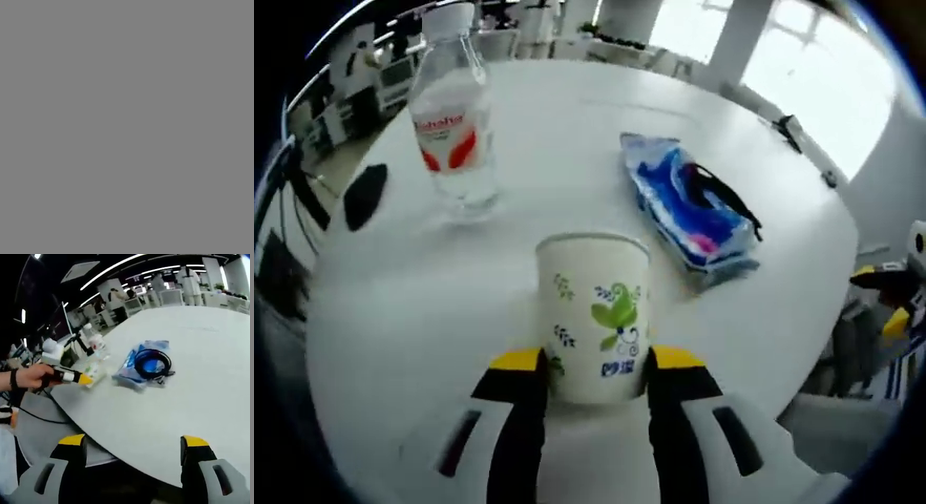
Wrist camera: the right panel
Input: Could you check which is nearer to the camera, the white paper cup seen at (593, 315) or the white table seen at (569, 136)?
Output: the white paper cup
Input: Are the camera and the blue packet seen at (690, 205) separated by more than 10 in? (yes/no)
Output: no
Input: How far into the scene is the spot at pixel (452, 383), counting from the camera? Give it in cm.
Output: roughly 11 cm
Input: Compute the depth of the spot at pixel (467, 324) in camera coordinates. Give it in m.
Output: roughly 0.13 m
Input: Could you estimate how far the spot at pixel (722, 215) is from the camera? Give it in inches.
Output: roughly 7 in
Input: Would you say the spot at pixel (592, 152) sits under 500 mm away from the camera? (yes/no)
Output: yes
